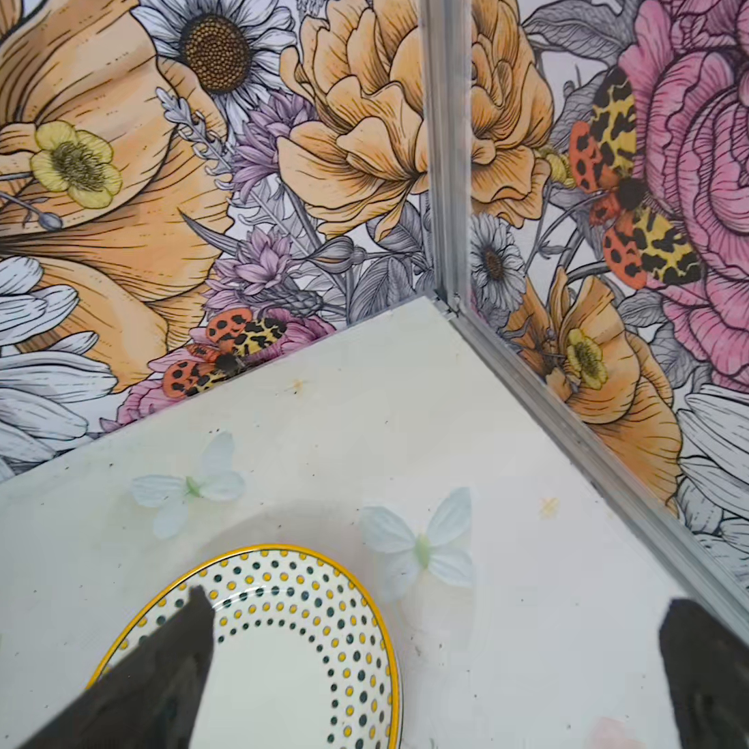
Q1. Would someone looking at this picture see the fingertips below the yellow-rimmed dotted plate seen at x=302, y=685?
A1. no

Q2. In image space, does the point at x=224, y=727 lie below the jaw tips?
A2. yes

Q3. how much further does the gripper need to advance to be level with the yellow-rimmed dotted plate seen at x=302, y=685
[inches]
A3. approx. 5.3 in

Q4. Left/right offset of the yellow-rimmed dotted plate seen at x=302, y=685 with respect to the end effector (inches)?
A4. 3.9 in to the left

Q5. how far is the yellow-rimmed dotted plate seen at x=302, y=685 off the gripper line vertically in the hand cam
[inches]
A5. 10.0 in down

